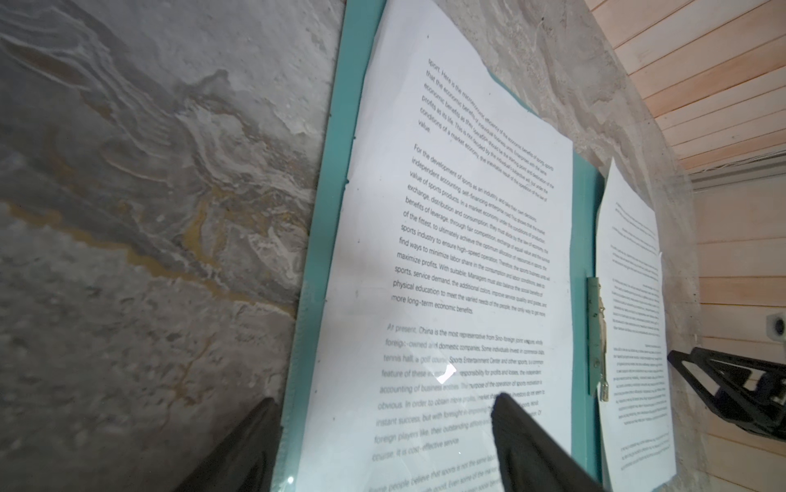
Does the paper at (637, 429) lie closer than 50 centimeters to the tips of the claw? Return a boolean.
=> True
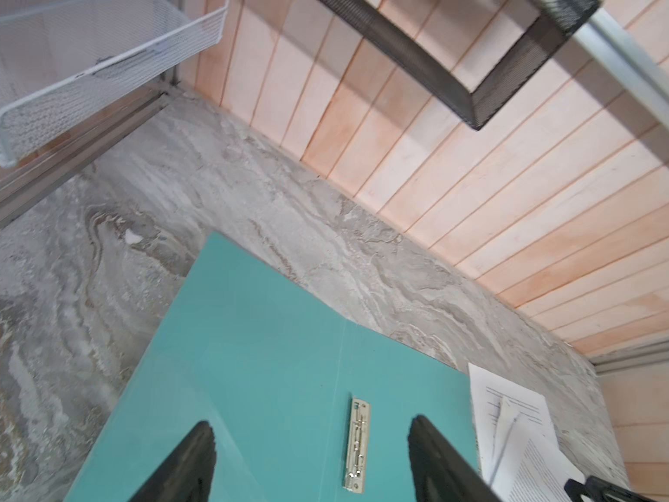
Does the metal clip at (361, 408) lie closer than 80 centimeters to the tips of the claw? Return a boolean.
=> True
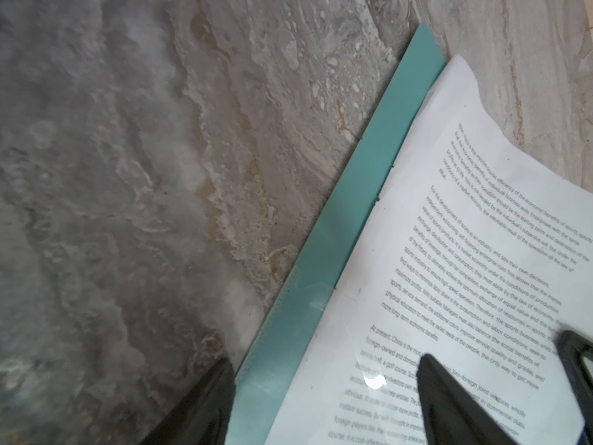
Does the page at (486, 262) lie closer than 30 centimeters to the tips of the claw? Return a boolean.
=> True
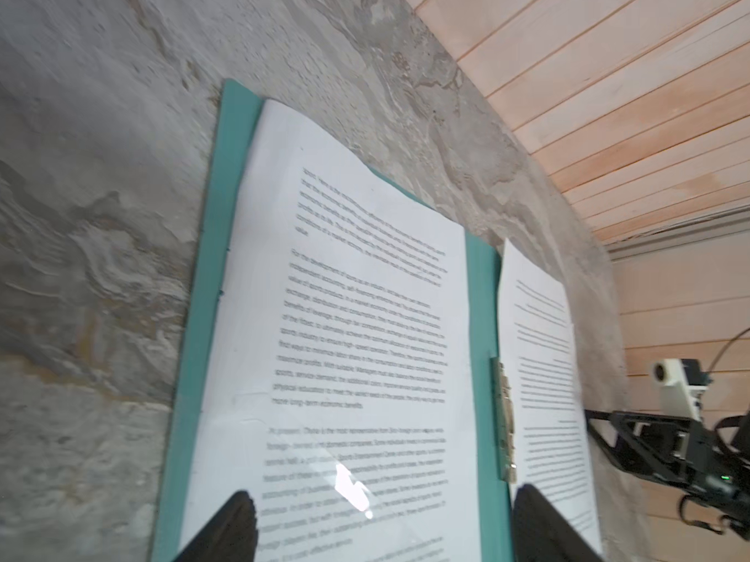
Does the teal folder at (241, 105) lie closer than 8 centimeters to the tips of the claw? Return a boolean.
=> False
